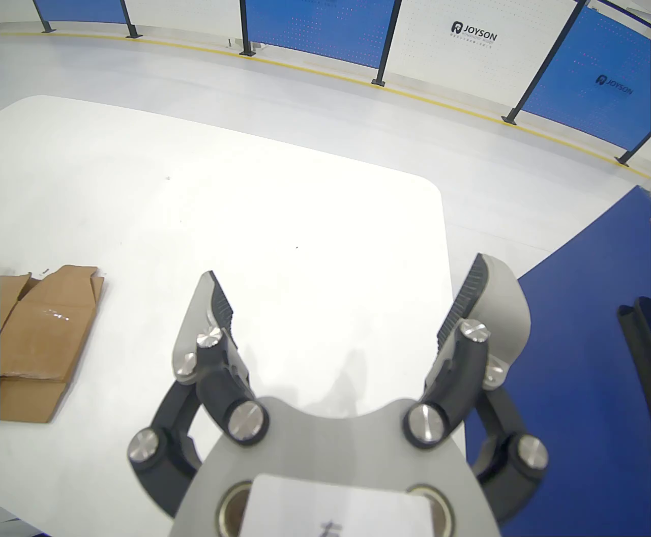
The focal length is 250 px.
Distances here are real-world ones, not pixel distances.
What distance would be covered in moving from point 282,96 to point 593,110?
9.760ft

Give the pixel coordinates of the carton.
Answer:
[46, 325]

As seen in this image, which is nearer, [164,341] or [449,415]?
[449,415]

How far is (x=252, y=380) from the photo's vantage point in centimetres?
24.0

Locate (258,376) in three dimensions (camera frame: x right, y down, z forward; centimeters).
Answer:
(-7.7, 12.2, 24.4)

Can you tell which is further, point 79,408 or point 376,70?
point 376,70

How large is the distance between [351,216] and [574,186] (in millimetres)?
2744

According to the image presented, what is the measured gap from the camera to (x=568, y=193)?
2026mm

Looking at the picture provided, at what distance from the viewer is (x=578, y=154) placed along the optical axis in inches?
98.55

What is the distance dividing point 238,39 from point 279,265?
337.3cm

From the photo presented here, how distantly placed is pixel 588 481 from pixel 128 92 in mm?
2982

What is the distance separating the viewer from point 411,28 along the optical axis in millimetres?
2141

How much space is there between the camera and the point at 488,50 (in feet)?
6.999

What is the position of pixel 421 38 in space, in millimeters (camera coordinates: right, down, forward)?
(797, -2004, 2184)

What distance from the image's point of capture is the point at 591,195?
2.078 metres

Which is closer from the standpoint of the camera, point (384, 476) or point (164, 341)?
point (384, 476)

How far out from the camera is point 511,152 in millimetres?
2224

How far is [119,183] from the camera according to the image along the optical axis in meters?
0.370
